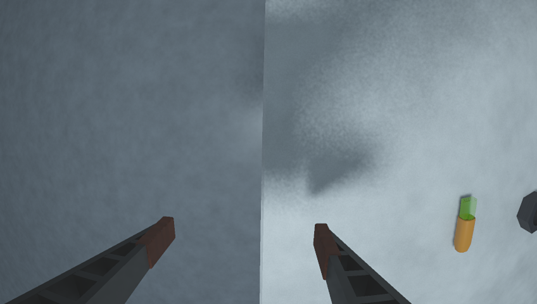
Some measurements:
- fingertip-nearest of the plug, the nut: the plug
- wrist frame vert delta from the gripper's centerline to the point at (502, 178): 0.9 centimetres up
- the point at (502, 178) distance from lens: 16.4 centimetres
- side offset from the jaws to the point at (332, 142): 5.0 centimetres right
- left or right from the jaws to the point at (502, 178): right
